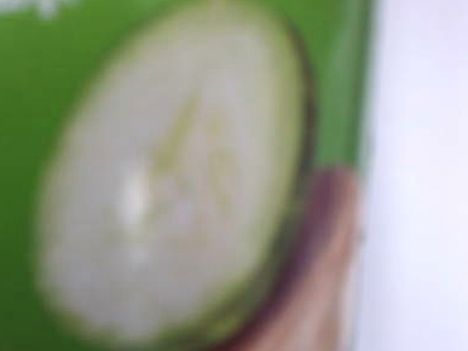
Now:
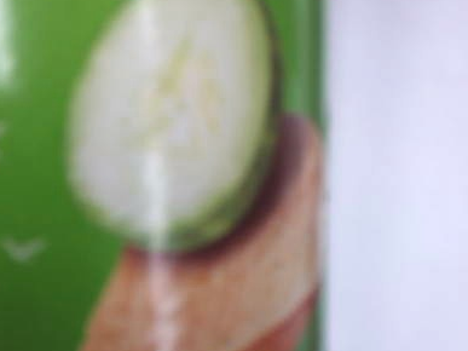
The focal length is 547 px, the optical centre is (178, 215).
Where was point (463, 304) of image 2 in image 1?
out of view
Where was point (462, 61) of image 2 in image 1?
out of view
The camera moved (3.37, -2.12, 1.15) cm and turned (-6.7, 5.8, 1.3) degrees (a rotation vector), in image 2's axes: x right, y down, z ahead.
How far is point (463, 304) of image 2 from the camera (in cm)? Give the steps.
In image 1: out of view, so can't triangulate
Estimated depth ≈ 28.1 cm
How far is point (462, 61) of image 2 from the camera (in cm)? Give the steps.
In image 1: out of view, so can't triangulate
Estimated depth ≈ 28.0 cm
